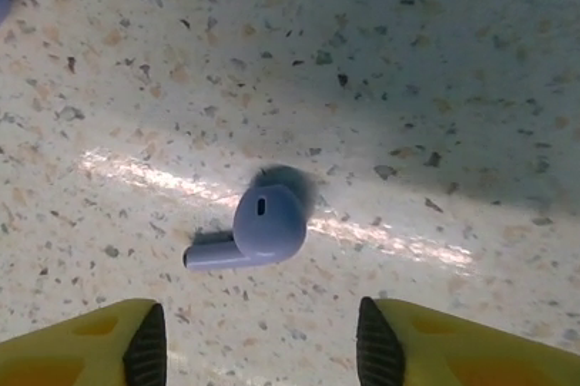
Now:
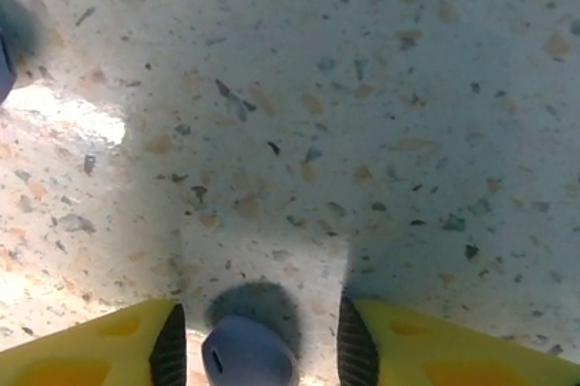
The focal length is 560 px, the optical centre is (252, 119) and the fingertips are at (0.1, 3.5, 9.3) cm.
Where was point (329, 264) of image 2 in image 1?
[246, 111]
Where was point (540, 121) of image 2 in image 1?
out of view
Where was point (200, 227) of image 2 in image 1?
[152, 98]
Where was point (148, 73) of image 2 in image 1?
out of view
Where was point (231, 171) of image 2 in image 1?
[162, 48]
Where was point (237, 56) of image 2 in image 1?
out of view
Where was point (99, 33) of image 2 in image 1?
out of view
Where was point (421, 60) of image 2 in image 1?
out of view
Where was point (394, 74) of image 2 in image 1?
out of view
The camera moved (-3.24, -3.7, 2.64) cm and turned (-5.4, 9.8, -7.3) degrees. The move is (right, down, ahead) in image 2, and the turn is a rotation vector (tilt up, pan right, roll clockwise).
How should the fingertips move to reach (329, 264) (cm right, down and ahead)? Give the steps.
Match in image 1: (246, 111)
Lens distortion: small
Without the rotation = (246, 111) rotated by (5.4, -9.8, 7.3) degrees = (153, 51)
Shift in y = 51 - 264 = -213 px
Pixels from centre = 51 - 119 = -68 px
Depth = (focal length * move down - pixels from centre * move ahead) / shift = (560 * (-3.7) - (-68) * 2.64) / (-213) = (-2072 - (-179.52)) / (-213) = -1892.48 / (-213) = 8.9 cm
Right of the camera = (x - centre x) * depth / focal length = (329 - 252) * 8.9 / 560 = 1.2 cm
Down from the camera = (y - centre y) * depth / focal length = (264 - 119) * 8.9 / 560 = 2.3 cm
Offset = (right, down, depth) - fingertips = (1.2, 2.3, 8.9) - (0.1, 3.5, 9.3) = (1.1, -1.2, -0.4) cm
Between the fingers? maybe
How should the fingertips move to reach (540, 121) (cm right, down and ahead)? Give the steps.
Match in image 1: out of view, so can't triangulate
Depth by eye: about 7.4 cm
Right of the camera = (x - centre x) * depth / focal length = (540 - 252) * 7.4 / 560 = 3.8 cm
Down from the camera = (y - centre y) * depth / focal length = (121 - 119) * 7.4 / 560 = 0.0 cm
Offset = (right, down, depth) - fingertips = (3.8, 0.0, 7.4) - (0.1, 3.5, 9.3) = (3.7, -3.5, -1.9) cm
Between the fingers? no
